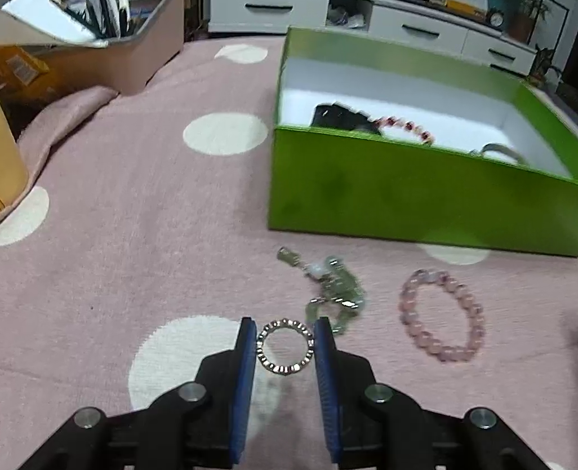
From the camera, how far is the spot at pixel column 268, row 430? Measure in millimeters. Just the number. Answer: 135
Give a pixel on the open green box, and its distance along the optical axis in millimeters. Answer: column 429, row 198, 186 millimeters
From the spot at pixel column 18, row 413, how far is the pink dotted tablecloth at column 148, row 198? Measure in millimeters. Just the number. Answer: 161
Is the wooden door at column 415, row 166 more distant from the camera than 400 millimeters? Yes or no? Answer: Not found.
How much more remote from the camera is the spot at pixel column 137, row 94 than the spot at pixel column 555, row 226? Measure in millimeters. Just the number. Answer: 127
